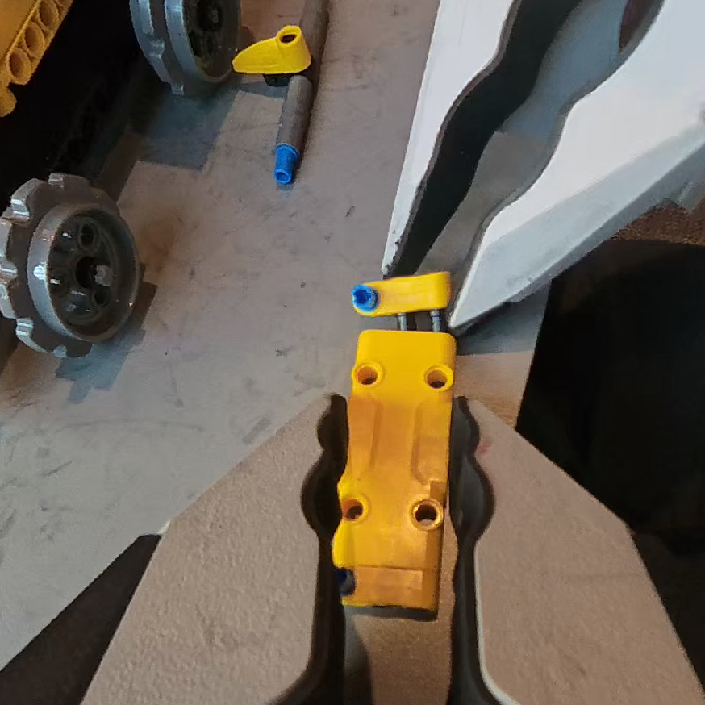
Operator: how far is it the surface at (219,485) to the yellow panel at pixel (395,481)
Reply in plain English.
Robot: Measured in 3D, the distance from the surface at (219,485) to the yellow panel at pixel (395,481) is 4.8 cm.
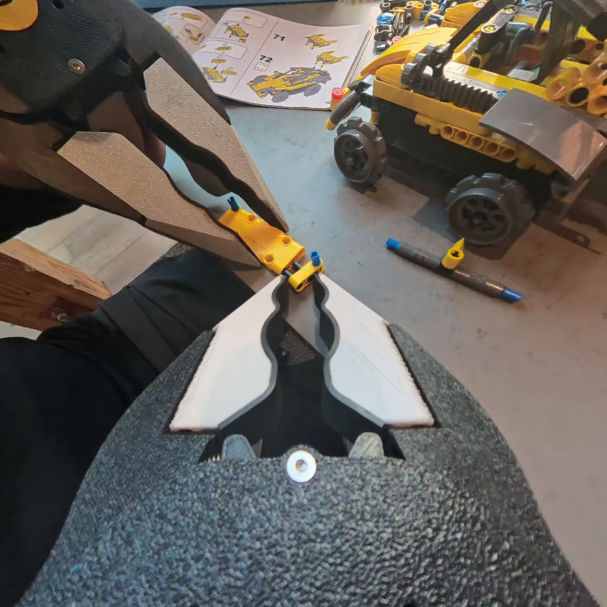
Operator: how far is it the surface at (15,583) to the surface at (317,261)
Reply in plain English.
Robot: Measured in 3D, the distance from the surface at (15,583) to the surface at (317,261) is 20.0 cm.
